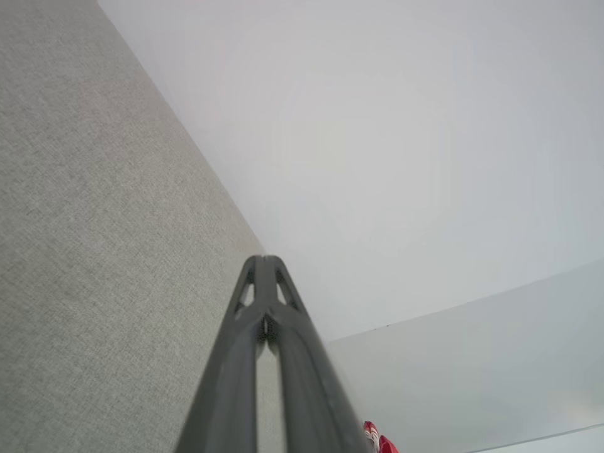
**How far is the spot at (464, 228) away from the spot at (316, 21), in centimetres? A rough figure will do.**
The real-world distance between the spot at (464, 228) and the spot at (316, 21) is approximately 50 centimetres.

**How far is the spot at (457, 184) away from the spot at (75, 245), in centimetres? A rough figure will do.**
The real-world distance between the spot at (457, 184) and the spot at (75, 245) is approximately 63 centimetres.

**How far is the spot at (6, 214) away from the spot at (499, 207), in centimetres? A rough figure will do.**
The real-world distance between the spot at (6, 214) and the spot at (499, 207) is approximately 75 centimetres.

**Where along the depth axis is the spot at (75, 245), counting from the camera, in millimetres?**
In camera coordinates, the spot at (75, 245) has a depth of 175 millimetres.

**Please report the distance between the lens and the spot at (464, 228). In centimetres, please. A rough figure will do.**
The camera sees the spot at (464, 228) at a depth of 69 centimetres.

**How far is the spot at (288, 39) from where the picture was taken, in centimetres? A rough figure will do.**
In camera coordinates, the spot at (288, 39) has a depth of 50 centimetres.

